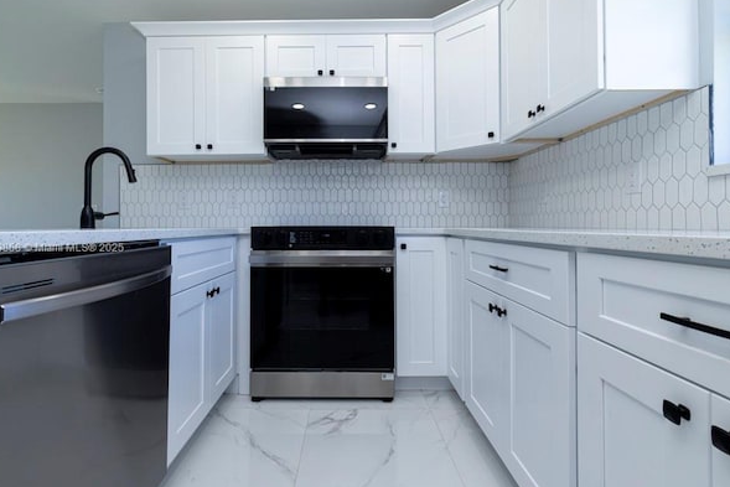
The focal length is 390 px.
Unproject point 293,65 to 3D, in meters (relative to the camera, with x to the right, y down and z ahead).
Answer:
(-0.43, -1.07, 2.35)

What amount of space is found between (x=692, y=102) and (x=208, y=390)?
214cm

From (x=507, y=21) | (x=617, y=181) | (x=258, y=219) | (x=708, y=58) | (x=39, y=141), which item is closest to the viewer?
(x=708, y=58)

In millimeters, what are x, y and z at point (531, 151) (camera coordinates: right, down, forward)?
(1001, -553, 2380)

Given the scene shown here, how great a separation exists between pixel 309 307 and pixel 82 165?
4.73 metres

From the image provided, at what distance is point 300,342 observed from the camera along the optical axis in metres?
2.16

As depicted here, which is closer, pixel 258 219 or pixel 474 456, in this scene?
pixel 474 456

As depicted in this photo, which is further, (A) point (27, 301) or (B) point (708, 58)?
(B) point (708, 58)

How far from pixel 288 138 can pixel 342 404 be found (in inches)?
60.4

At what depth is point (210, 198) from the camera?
2.68m

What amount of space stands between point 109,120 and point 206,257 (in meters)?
1.71

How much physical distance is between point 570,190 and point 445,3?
158cm

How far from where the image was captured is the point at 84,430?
0.85m

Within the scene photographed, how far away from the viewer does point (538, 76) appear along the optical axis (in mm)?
1732

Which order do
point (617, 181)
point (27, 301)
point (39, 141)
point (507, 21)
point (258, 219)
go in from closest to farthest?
point (27, 301)
point (617, 181)
point (507, 21)
point (258, 219)
point (39, 141)

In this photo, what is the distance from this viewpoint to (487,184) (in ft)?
8.94

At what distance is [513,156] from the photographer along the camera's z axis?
2587 mm

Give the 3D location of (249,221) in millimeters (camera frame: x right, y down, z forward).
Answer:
(-796, -153, 2682)

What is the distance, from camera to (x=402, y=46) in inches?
93.0

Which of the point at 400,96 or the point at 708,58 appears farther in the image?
the point at 400,96

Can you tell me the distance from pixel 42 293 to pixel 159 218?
7.05 ft

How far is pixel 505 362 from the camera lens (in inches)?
54.7

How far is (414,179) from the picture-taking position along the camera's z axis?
2.71 metres
